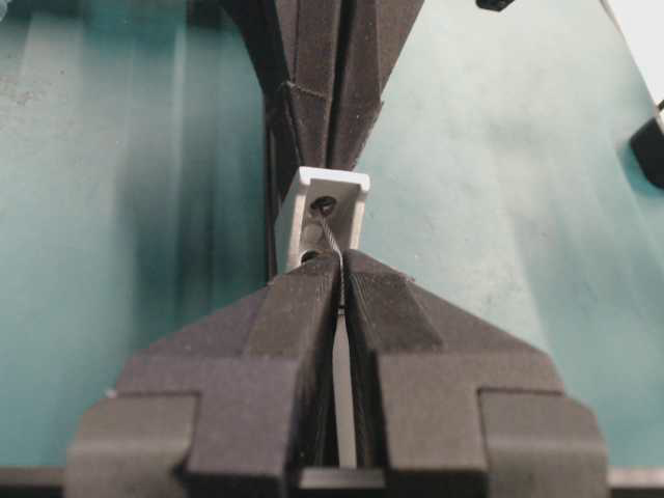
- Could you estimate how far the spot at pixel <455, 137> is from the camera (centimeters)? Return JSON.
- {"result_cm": 28.8}
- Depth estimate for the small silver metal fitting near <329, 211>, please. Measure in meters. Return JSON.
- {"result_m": 0.177}
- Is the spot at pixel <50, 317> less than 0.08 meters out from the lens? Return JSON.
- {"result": false}
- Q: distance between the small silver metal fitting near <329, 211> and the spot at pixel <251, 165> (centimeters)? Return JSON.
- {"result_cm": 7.6}
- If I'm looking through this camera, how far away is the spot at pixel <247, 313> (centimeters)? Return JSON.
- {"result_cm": 8.8}
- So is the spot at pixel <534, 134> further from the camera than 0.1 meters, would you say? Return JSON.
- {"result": true}
